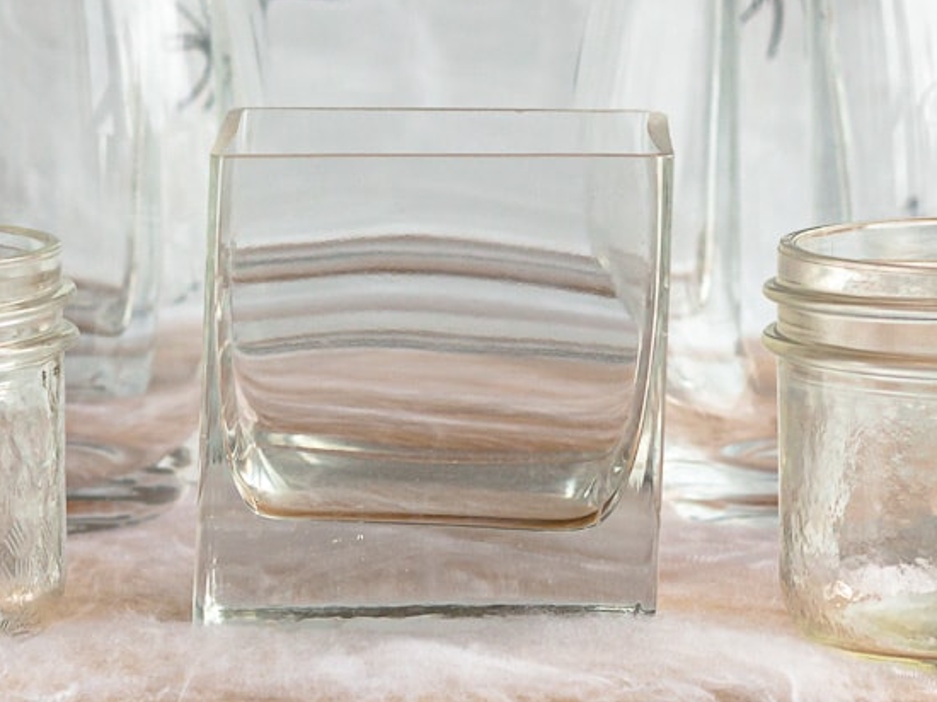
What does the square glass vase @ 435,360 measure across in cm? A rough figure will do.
8 centimeters.
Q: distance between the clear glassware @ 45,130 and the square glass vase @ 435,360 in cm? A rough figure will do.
10 centimeters.
